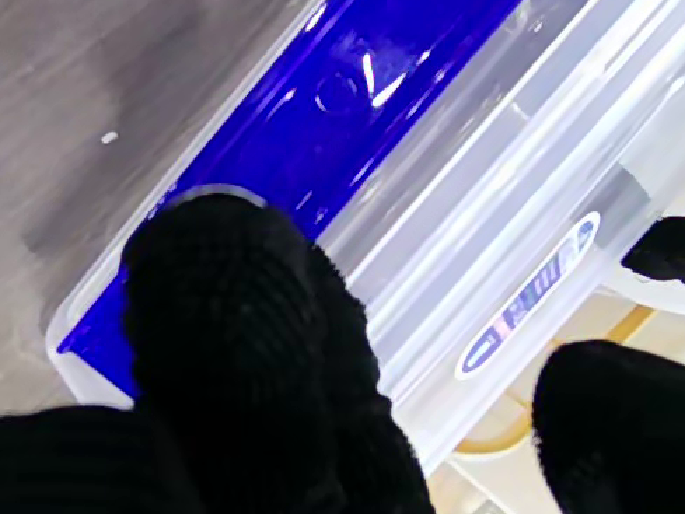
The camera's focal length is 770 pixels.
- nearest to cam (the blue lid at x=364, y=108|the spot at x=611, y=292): the blue lid at x=364, y=108
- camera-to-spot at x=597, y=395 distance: 8.9cm
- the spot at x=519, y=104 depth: 15.9cm
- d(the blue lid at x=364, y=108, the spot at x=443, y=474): 38.9cm
